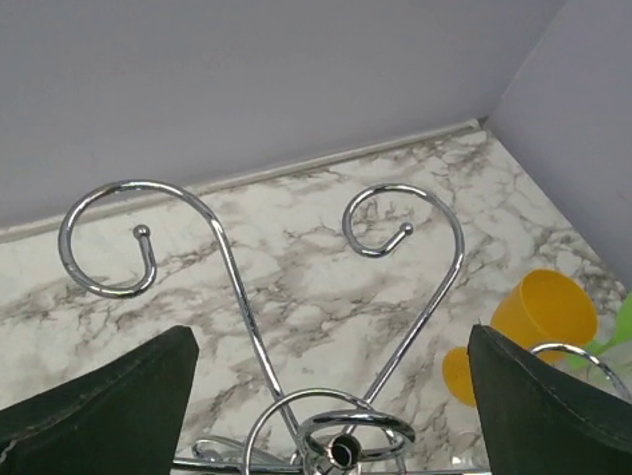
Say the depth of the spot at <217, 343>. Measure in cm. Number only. 53.4
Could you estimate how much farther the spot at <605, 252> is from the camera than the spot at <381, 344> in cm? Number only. 22.0
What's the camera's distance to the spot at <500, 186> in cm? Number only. 82.2
